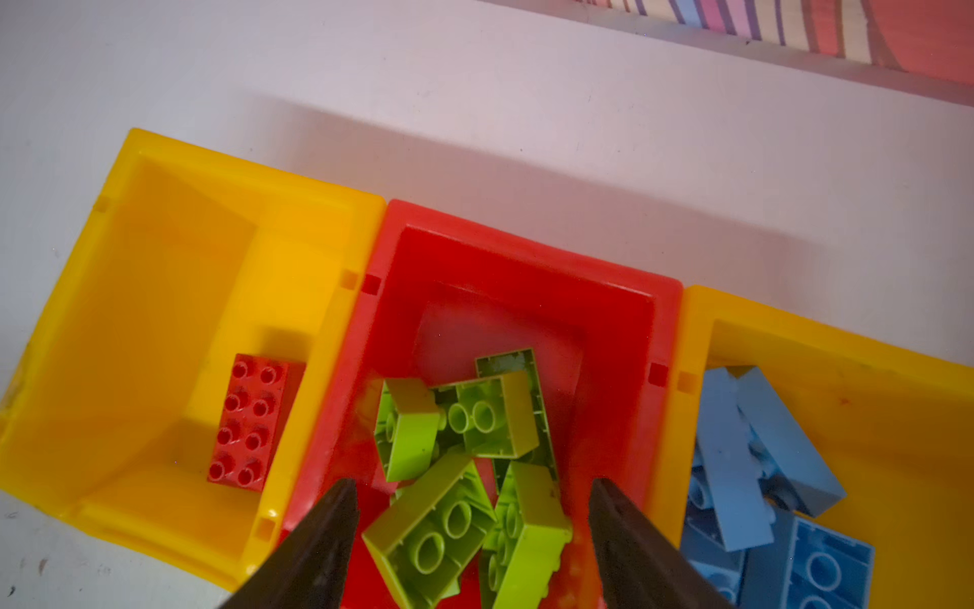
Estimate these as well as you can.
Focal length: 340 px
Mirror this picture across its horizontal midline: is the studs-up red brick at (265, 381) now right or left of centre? left
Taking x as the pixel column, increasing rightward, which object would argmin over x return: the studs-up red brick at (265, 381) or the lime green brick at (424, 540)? the studs-up red brick
